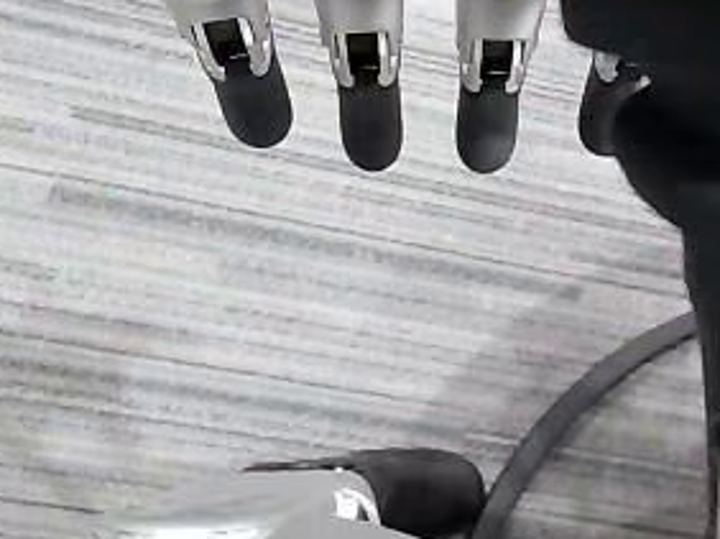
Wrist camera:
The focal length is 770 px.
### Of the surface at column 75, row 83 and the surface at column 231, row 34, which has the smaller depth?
the surface at column 231, row 34

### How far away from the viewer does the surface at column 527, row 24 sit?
17.1 centimetres

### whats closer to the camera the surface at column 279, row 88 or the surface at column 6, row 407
the surface at column 279, row 88

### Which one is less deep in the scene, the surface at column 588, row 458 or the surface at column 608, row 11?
the surface at column 608, row 11

